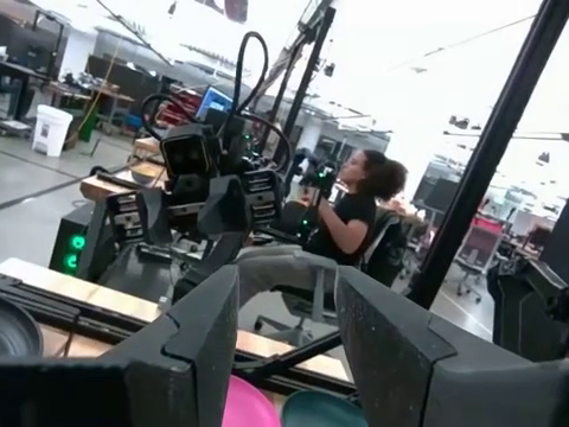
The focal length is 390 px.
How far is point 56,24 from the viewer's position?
475.0 cm

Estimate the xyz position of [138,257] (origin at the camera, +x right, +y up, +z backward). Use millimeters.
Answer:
(-1083, -328, -2755)

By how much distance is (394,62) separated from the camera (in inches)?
189.39

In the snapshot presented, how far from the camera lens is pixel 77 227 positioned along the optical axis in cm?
200.2

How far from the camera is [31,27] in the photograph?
15.490 ft

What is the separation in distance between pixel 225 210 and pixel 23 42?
594.0cm

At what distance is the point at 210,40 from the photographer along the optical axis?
490.3cm

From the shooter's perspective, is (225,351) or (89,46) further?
(89,46)

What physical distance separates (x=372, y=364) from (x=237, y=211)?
1.046ft

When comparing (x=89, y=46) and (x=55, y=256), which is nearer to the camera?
(x=55, y=256)

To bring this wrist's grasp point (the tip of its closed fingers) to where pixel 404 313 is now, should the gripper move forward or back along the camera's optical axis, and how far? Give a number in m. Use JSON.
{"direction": "back", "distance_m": 0.033}

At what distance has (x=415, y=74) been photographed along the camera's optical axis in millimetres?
4825

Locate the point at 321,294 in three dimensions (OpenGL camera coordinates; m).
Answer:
(0.187, -0.417, -1.985)

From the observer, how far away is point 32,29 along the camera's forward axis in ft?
15.502

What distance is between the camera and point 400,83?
191.58 inches

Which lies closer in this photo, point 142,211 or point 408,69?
point 142,211

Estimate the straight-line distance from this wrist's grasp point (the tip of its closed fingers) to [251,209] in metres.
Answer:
0.302

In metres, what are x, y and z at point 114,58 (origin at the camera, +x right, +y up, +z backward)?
(-2.275, 2.065, -4.960)

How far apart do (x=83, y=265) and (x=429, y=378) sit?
7.097 feet

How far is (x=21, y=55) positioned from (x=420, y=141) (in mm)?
5284

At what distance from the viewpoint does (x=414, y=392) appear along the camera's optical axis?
0.066m

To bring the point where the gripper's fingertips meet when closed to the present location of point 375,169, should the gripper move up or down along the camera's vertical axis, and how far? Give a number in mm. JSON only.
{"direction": "up", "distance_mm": 244}

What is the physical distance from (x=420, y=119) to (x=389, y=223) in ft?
10.917

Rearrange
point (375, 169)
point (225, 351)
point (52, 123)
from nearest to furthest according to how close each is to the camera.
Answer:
point (225, 351), point (375, 169), point (52, 123)

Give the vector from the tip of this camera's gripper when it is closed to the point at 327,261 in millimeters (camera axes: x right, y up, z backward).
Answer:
(223, -236, -1955)

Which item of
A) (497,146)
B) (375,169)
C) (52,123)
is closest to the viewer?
(497,146)

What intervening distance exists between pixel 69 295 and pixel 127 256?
6.834 ft
